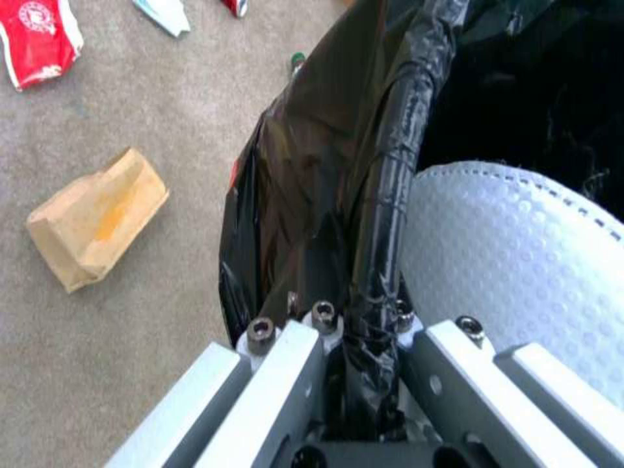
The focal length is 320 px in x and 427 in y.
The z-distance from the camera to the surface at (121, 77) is 0.552 m.
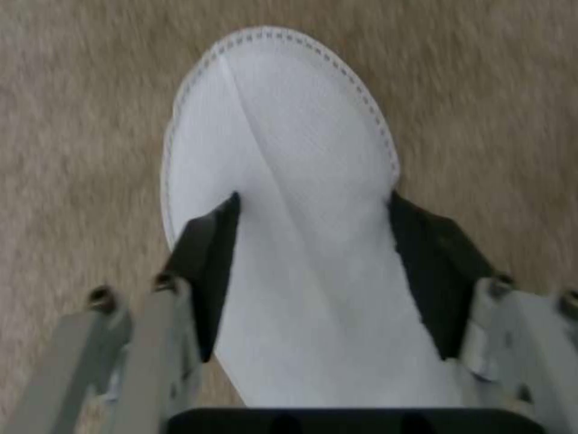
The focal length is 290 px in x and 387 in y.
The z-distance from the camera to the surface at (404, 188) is 0.127 m.
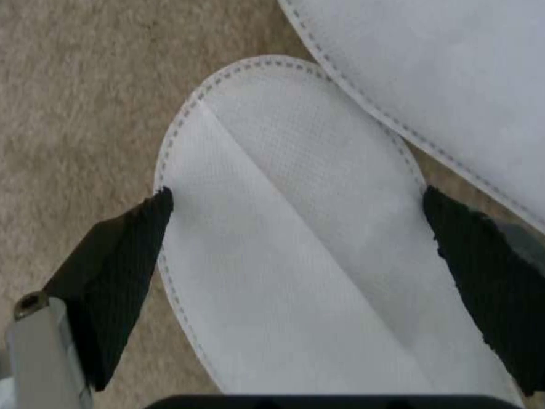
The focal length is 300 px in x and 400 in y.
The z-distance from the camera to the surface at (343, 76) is 0.109 m.
